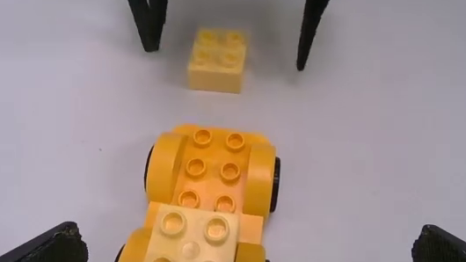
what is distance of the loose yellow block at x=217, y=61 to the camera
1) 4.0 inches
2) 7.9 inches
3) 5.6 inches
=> 2
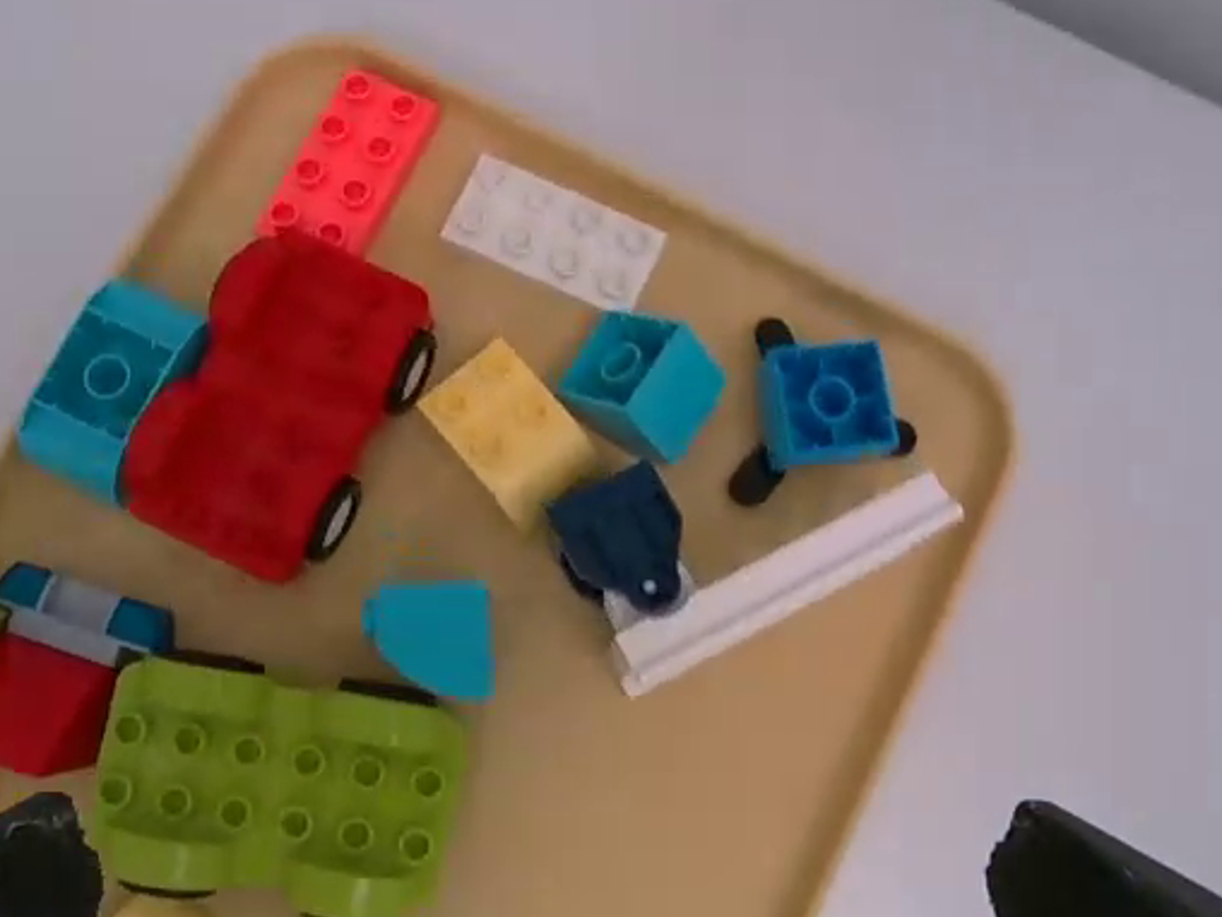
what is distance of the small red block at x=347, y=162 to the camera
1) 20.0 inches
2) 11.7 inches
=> 2
